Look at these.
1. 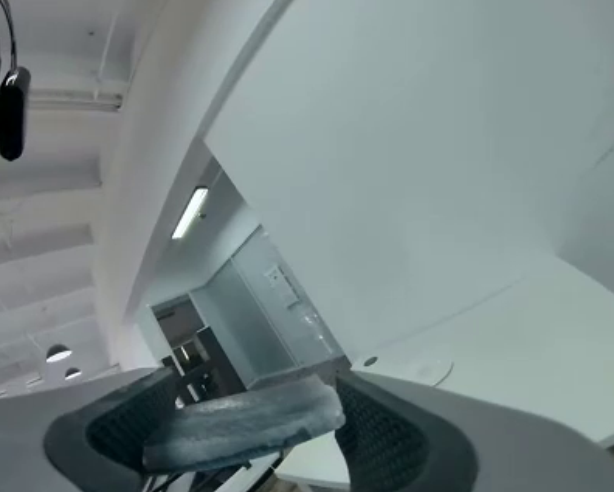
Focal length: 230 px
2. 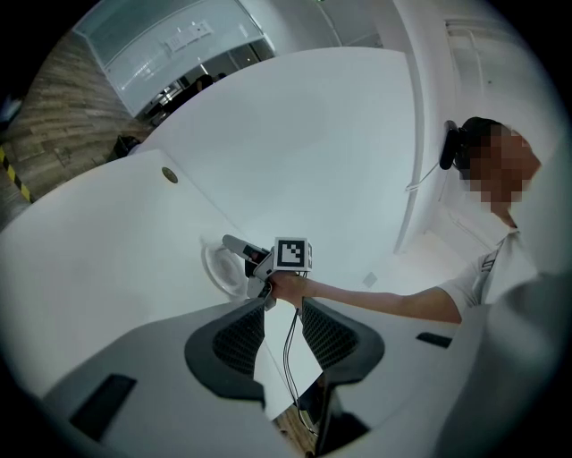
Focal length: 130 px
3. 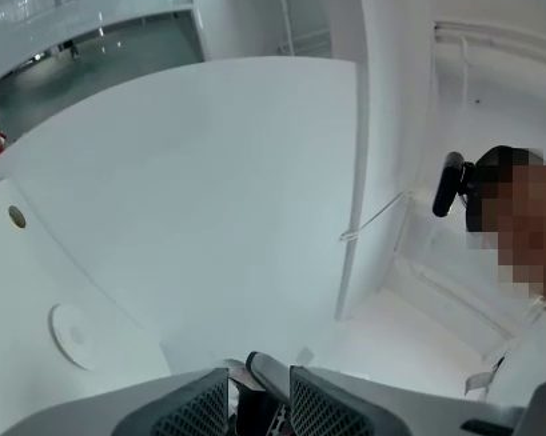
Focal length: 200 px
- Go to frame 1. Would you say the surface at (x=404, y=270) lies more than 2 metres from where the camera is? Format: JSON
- {"estimate": false}
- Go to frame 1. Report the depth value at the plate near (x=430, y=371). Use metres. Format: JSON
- {"estimate_m": 0.62}
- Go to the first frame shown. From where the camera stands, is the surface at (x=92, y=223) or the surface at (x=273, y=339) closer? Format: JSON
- {"estimate": "surface at (x=92, y=223)"}
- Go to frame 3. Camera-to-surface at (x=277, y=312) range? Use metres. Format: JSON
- {"estimate_m": 1.28}
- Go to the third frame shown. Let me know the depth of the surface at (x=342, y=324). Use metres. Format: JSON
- {"estimate_m": 2.16}
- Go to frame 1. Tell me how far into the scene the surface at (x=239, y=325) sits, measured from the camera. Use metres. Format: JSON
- {"estimate_m": 4.56}
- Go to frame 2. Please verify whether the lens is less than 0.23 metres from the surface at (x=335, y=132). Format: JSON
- {"estimate": false}
